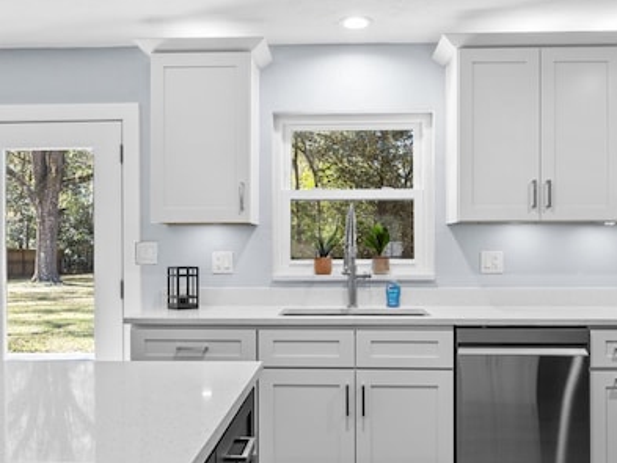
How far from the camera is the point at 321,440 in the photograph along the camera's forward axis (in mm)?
2986

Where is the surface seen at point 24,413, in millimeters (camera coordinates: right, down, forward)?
(-538, 345, 1228)

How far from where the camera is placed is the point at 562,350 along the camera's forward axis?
291cm

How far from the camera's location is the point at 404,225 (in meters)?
3.69

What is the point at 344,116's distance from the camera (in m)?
3.71

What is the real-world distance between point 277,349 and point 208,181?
937 mm

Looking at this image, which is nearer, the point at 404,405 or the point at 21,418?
the point at 21,418

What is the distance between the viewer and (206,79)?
3.33m

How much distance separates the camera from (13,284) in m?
3.67

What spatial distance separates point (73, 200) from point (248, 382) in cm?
246

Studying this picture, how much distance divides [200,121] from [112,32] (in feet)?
2.33

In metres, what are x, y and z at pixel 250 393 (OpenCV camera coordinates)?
(-0.15, 0.42, 1.69)

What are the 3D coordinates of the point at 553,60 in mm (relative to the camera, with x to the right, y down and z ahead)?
(1220, -851, 3251)

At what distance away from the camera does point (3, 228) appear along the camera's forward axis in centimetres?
368

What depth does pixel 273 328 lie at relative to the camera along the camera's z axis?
303cm

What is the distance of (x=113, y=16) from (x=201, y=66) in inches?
19.0

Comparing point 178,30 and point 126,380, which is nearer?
point 126,380

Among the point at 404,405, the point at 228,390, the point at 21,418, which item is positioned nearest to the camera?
the point at 21,418

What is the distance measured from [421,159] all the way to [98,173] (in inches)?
71.8

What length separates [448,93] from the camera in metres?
3.55

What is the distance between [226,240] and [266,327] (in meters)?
0.78

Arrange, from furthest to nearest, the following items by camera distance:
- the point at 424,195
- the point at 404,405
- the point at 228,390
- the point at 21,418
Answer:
the point at 424,195 > the point at 404,405 > the point at 228,390 > the point at 21,418

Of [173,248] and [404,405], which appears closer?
[404,405]
